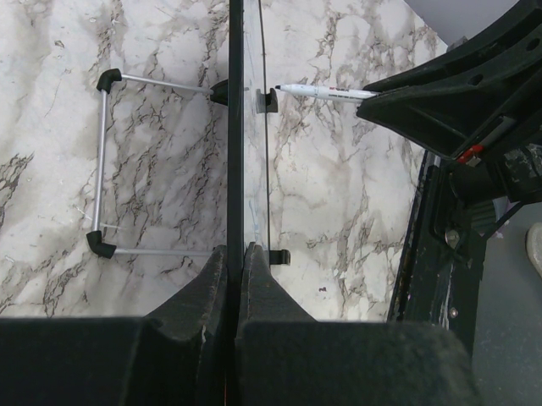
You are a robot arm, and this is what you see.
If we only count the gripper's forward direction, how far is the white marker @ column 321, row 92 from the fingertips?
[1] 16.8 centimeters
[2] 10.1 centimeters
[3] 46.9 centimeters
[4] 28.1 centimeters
1
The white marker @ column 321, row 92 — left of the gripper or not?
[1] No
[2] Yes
1
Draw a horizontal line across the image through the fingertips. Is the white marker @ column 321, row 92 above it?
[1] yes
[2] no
1
